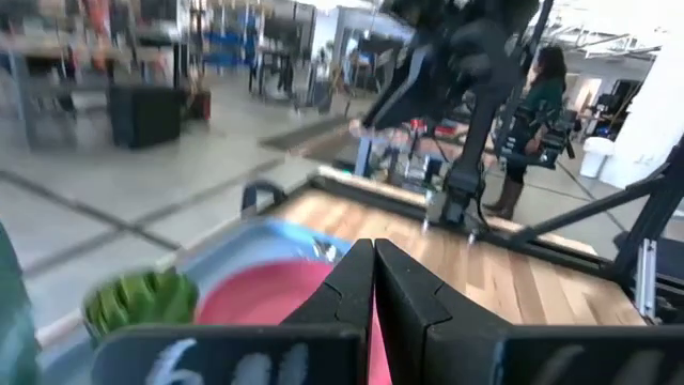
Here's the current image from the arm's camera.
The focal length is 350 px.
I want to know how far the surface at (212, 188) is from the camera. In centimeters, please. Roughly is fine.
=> 291 centimeters
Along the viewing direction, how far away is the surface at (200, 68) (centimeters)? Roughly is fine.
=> 497 centimeters
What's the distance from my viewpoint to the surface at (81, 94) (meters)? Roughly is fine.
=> 3.07 meters
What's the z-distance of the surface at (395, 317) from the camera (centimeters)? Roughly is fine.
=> 8 centimeters
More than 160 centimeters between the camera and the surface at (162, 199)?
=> yes
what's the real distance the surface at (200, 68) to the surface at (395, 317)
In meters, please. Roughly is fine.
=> 5.63 meters
